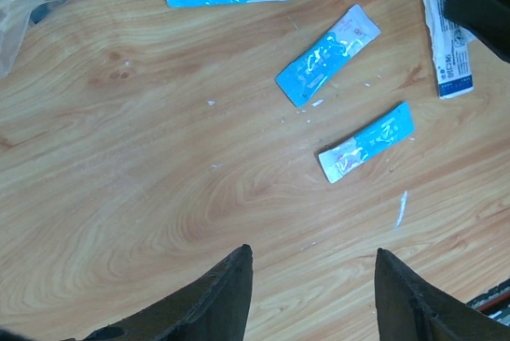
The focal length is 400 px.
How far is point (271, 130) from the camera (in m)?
0.269
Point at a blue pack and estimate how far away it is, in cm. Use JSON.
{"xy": [310, 71], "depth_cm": 26.2}
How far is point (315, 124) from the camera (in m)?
0.277
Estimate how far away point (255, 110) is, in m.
0.262
